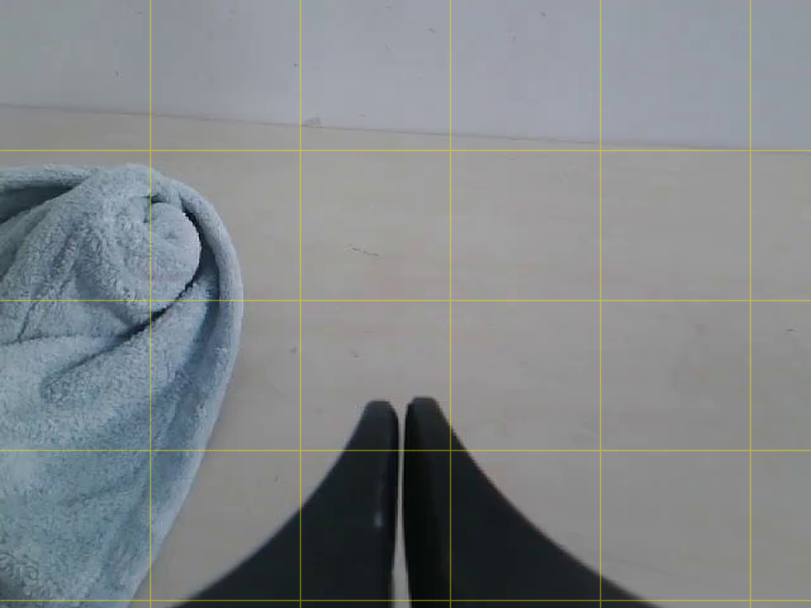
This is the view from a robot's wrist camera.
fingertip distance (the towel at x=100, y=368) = 0.259 meters.
